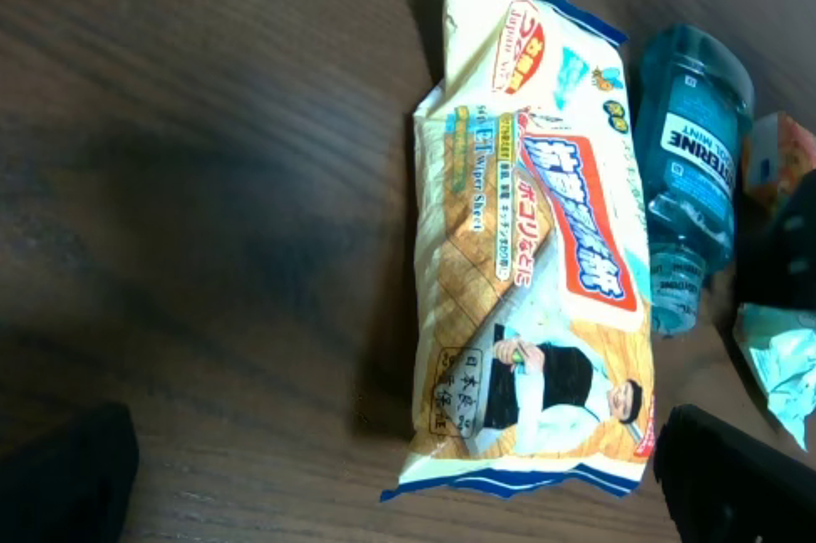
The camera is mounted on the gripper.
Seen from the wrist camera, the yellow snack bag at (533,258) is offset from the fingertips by 0.05 meters right.
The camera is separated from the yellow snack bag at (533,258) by 0.18 meters.
